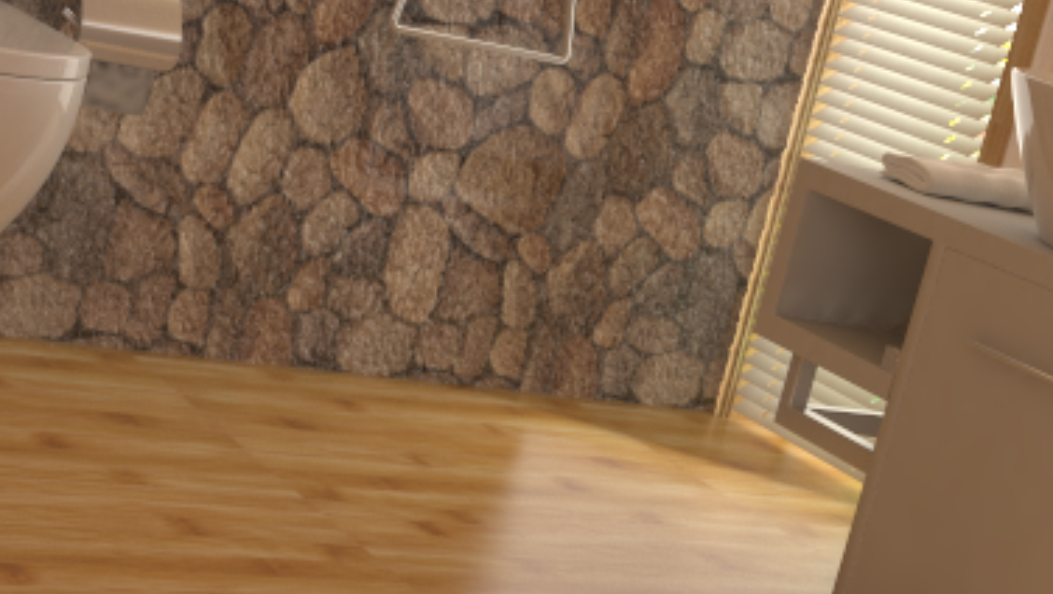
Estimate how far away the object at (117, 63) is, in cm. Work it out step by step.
Opposite edges: (117, 21), (117, 114)
Actual size ≈ 13.4 cm
Size in pixels = 114 - 21 = 93 px
Focal length ≈ 2480 px
Depth = focal length · actual size / size in pixels = 2480 · 13.4 / 93 = 357.3 cm
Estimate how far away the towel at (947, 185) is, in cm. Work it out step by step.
Opposite edges: (882, 165), (1029, 193)
Actual size ≈ 21.6 cm
Size in pixels = √((1029 - 882)² + (193 - 165)²) = 150 px
Depth = focal length · actual size / size in pixels = 2480 · 21.6 / 150 = 357.1 cm
